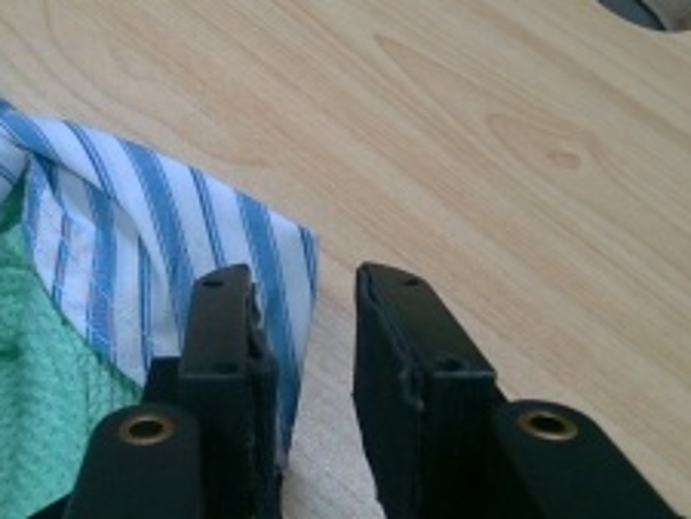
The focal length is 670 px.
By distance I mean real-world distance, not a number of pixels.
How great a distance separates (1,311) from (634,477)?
101 millimetres

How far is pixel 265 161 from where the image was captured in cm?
16.3

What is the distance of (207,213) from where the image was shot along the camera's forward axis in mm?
103

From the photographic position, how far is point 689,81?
0.227m

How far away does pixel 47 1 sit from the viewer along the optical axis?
0.168 meters

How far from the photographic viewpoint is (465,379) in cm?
7.3

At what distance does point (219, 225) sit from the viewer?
0.105 metres

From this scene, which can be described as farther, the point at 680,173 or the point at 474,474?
the point at 680,173

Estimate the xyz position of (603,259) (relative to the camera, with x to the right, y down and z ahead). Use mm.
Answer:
(64, 0, 179)

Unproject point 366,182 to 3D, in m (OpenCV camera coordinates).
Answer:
(0.005, -0.019, 0.169)

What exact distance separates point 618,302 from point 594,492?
12.0 centimetres

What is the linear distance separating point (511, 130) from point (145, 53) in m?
0.101

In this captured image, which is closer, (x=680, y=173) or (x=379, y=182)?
(x=379, y=182)

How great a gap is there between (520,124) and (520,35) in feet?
0.122

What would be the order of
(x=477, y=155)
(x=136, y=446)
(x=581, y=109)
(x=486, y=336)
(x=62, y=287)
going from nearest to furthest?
(x=136, y=446), (x=62, y=287), (x=486, y=336), (x=477, y=155), (x=581, y=109)

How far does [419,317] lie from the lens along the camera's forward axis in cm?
8.5

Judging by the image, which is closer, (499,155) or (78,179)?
(78,179)

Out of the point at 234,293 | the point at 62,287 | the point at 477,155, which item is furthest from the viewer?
the point at 477,155

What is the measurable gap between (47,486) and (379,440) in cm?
4.7

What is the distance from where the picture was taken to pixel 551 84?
0.680 feet

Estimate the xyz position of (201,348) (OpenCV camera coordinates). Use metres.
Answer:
(-0.017, 0.010, 0.076)

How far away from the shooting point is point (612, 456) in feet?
0.222

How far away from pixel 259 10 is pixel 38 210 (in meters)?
0.101
